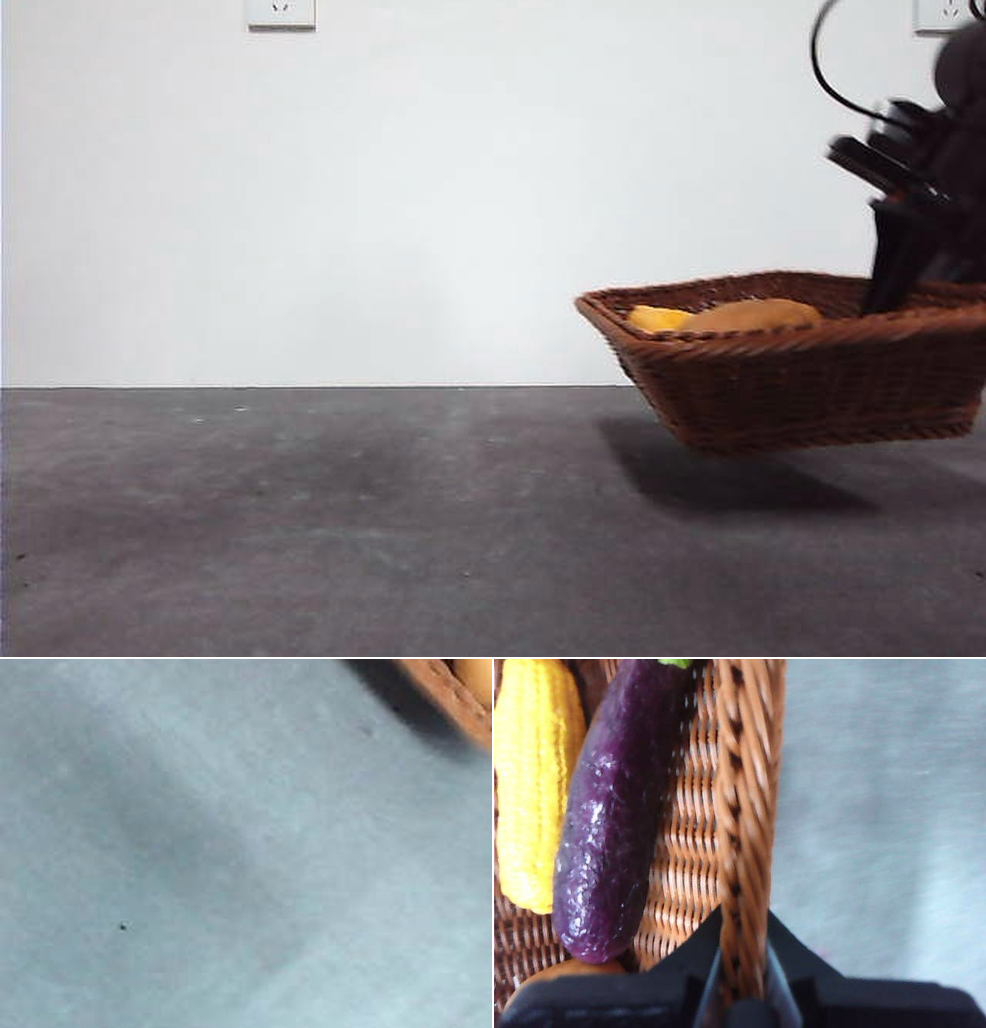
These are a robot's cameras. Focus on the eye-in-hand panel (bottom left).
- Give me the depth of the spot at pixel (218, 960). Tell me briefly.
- 0.436 m, roughly.
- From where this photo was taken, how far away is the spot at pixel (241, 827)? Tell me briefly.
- The camera is 0.465 m from the spot at pixel (241, 827).
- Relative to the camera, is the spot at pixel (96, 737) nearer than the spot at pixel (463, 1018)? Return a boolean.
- false
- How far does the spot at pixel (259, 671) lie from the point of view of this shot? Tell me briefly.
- Approximately 0.501 m.
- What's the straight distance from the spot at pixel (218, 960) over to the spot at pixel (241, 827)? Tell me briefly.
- It's about 0.082 m.
